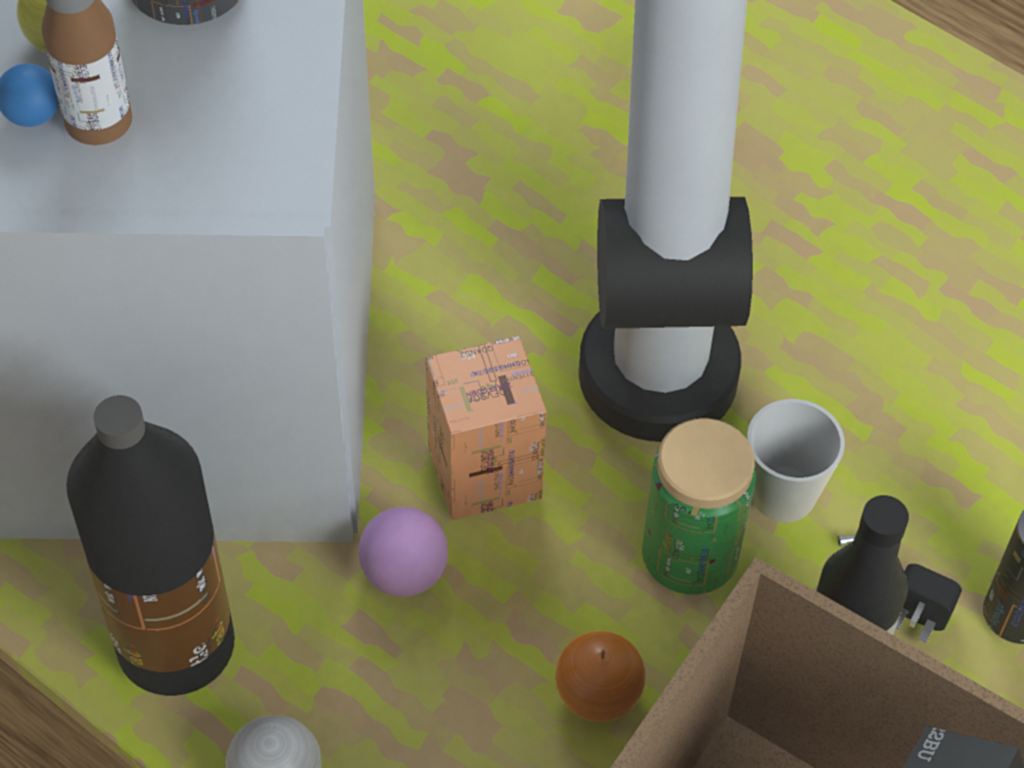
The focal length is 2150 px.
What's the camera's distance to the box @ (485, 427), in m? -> Approximately 1.56 m.
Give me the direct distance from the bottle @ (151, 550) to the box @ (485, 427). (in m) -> Approximately 0.28 m.
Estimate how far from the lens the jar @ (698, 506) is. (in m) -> Approximately 1.51 m.
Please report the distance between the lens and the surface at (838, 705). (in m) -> Approximately 1.45 m.
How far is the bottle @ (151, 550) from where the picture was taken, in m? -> Approximately 1.39 m.
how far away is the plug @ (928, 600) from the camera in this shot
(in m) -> Approximately 1.58 m.
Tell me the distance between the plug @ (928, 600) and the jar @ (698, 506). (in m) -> Approximately 0.20 m.
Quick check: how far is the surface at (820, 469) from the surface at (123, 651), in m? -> Approximately 0.54 m.
